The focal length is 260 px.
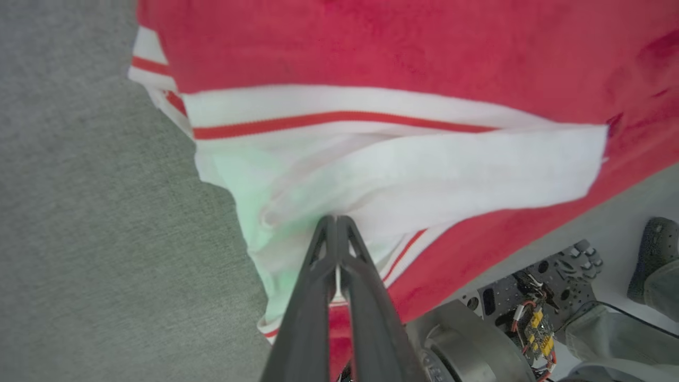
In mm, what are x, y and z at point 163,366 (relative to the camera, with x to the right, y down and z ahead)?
(-90, 97, 130)

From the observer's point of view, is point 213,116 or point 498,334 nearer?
point 213,116

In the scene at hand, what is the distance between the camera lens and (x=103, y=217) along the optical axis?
0.10m

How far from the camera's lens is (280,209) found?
4.18 inches

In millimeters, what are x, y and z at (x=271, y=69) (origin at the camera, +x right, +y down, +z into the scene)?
(-24, -40, 94)

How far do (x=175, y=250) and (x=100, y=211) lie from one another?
32 mm

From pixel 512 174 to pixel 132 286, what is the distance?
191 millimetres

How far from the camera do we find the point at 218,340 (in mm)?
133

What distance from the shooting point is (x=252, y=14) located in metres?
0.09

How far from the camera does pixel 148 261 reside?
0.364 feet

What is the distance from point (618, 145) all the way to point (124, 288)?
29.0 centimetres

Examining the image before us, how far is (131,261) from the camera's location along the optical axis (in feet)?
0.36

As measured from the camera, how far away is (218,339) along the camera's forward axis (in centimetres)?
13.3

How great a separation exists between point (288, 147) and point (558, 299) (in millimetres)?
717

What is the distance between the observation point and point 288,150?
0.10 metres

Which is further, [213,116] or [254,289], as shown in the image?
[254,289]

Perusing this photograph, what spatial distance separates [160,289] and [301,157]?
8.9cm

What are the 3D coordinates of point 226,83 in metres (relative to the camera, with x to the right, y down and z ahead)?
(-0.038, -0.034, 0.090)

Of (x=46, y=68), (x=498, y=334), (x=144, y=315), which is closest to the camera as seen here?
(x=46, y=68)

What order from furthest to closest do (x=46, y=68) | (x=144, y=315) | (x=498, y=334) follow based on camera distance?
(x=498, y=334), (x=144, y=315), (x=46, y=68)

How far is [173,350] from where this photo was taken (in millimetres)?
129

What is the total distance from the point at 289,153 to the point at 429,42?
74 mm

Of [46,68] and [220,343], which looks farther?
[220,343]
